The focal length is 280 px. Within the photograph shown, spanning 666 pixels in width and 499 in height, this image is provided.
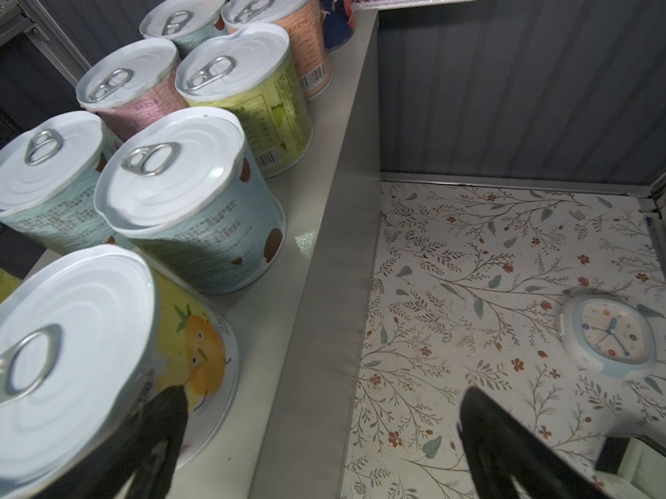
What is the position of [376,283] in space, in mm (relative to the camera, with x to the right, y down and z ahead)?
(80, 59, 526)

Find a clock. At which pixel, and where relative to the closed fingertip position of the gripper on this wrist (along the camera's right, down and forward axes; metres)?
[606, 341], offset (0.380, 0.069, 0.306)

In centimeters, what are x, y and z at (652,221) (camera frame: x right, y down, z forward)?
(55.0, -4.6, 50.3)

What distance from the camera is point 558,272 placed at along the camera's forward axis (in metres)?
0.483

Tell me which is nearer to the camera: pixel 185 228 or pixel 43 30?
pixel 185 228

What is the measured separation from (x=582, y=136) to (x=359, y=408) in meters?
0.575

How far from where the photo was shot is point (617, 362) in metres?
0.380

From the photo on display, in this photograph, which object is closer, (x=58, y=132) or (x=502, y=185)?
(x=58, y=132)

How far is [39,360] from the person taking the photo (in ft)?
0.295

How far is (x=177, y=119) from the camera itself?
14.9cm

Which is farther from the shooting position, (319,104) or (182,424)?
(319,104)

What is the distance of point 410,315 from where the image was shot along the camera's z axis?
487mm

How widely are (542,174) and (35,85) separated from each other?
106.9 centimetres

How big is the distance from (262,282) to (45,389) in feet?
0.305

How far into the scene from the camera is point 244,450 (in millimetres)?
122

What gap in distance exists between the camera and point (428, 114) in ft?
1.749

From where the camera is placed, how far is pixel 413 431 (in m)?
0.410

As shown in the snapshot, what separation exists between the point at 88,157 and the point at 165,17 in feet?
0.523
